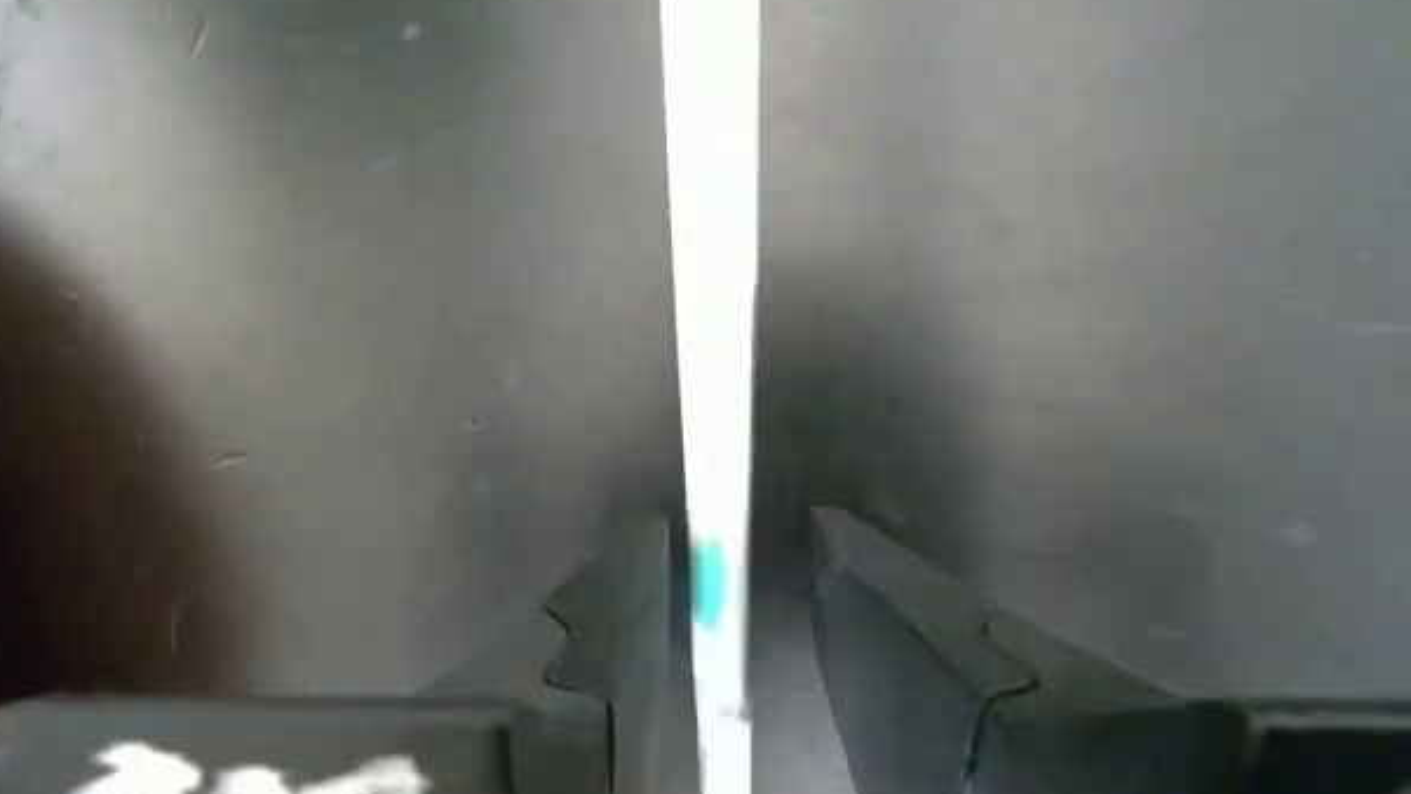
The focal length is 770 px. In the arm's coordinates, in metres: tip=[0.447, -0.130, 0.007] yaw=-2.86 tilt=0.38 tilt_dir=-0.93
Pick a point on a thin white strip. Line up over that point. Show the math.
Thin white strip: pixel (710, 264)
Where the gripper would land: (738, 527)
Gap right in the picture ≈ -0.005 m
Gap up in the picture ≈ 0.042 m
Picture right, in the arm's axes = (cos(yaw), sin(yaw)) = (cos(-2.86), sin(-2.86)) = (-0.961, -0.278)
Picture up, in the arm's axes = (-sin(yaw), cos(yaw)) = (0.278, -0.961)
Move = gap right · picture right + gap up · picture up = -0.005 · (-0.961, -0.278) + 0.042 · (0.278, -0.961) = (0.016, -0.039) m
New position = tip + move = (0.447, -0.130) + (0.016, -0.039) = (0.463, -0.169) m
Distance to move = √(0.016² + (-0.039)²) = 0.042 m
Lined up before the move (within 0.02 m)? 0.042 ≥ 0.02, so no
